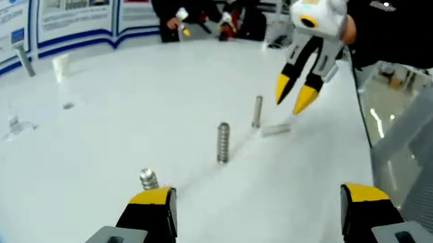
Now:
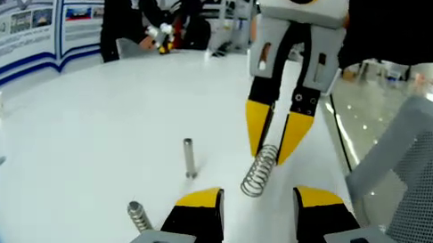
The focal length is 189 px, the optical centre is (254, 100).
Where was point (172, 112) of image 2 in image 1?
[237, 86]
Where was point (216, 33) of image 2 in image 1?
[272, 26]
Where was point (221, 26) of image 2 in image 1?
[276, 20]
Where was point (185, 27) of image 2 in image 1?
[242, 18]
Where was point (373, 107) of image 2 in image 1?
hidden
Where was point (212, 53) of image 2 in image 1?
[268, 45]
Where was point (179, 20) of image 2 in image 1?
[236, 11]
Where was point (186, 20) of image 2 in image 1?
[242, 11]
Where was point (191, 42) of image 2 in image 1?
[247, 32]
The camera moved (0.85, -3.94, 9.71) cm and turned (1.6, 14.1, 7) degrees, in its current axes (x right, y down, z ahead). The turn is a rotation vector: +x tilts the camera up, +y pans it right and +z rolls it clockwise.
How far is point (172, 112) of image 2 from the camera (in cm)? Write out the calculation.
Same point in image 1: (237, 86)
Lens distortion: too large to triangulate
Estimated depth ≈ 40.5 cm
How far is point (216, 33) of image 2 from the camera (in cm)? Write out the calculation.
Same point in image 1: (272, 26)
Lens distortion: small
Without the rotation = (272, 26) rotated by (-1.6, -14.1, -7) degrees = (216, 32)
Shift in y = 32 - 33 = -1 px, too small to triangulate
Estimated depth ≈ 220.5 cm
